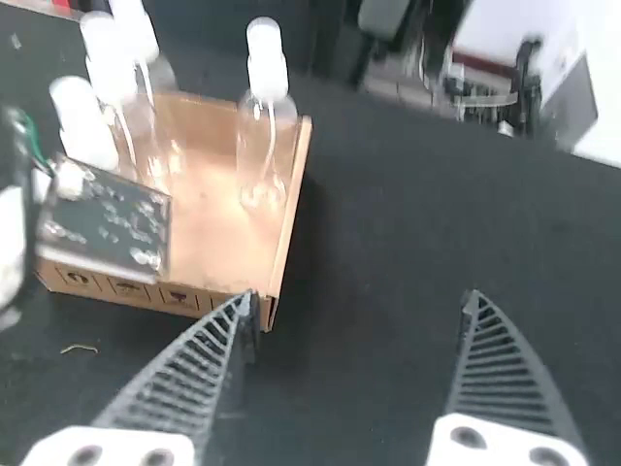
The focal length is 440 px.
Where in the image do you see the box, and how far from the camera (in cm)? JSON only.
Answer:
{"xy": [291, 194], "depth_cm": 28.9}

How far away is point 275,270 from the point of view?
0.255 metres

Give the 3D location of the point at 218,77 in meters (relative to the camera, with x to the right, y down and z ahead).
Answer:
(-0.082, -0.143, 0.418)

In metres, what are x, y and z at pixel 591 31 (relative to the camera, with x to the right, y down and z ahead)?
(0.724, -0.499, 1.115)

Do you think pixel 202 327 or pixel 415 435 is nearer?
pixel 202 327

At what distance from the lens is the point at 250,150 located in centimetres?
31.1

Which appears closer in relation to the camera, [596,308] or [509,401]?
[509,401]

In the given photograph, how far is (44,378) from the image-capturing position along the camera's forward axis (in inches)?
10.28

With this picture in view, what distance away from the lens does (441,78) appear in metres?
1.369

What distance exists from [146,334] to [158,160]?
0.134 m

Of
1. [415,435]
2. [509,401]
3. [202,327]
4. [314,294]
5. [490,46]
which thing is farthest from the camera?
[490,46]

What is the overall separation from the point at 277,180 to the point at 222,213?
4.9 cm

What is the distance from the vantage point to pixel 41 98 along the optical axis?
0.378 meters

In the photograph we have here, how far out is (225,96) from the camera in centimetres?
40.4

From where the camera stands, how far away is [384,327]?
0.301 m

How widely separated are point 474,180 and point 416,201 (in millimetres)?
62

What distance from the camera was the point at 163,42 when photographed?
0.433 meters

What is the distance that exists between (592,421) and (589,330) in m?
0.065
